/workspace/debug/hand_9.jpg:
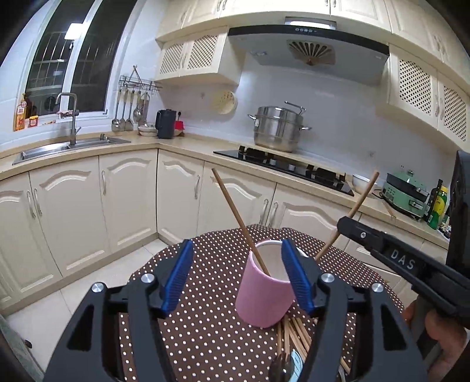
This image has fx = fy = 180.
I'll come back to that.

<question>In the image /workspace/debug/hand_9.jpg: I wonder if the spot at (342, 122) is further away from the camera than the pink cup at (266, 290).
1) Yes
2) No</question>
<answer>1</answer>
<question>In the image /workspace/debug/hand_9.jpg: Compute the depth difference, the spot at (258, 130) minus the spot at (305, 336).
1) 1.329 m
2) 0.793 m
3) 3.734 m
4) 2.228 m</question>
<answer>2</answer>
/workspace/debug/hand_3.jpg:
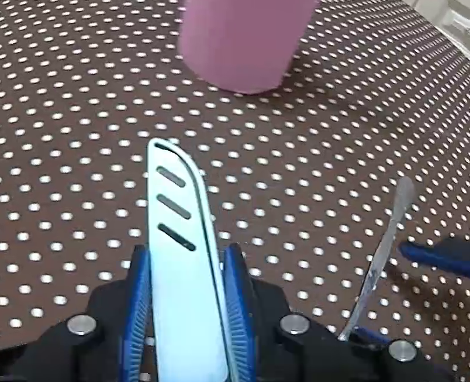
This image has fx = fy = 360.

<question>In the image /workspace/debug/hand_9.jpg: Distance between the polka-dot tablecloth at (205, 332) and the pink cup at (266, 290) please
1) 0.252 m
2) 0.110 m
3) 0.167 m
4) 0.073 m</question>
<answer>2</answer>
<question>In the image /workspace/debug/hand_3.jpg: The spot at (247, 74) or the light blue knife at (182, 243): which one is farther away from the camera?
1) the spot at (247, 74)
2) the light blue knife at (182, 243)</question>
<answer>1</answer>
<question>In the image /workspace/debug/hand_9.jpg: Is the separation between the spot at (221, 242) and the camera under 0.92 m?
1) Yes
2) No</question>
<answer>1</answer>
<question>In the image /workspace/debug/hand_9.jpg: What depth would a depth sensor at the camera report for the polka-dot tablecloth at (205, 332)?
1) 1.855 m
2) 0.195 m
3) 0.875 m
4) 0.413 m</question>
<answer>2</answer>
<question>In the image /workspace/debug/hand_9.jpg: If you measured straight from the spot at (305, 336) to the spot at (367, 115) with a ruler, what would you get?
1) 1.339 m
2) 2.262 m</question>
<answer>1</answer>
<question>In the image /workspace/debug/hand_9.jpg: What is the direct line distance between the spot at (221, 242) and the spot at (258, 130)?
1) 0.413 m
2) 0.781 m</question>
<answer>2</answer>
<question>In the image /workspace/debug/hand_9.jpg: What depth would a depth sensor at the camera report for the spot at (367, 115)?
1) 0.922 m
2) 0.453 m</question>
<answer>1</answer>
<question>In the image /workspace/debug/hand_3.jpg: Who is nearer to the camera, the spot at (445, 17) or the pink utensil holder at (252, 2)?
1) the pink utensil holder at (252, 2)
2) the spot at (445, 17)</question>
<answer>1</answer>
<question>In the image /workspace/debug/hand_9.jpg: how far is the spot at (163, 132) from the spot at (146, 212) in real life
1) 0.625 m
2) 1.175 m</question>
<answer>1</answer>
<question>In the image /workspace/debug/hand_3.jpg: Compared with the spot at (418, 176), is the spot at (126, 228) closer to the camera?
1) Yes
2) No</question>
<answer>1</answer>
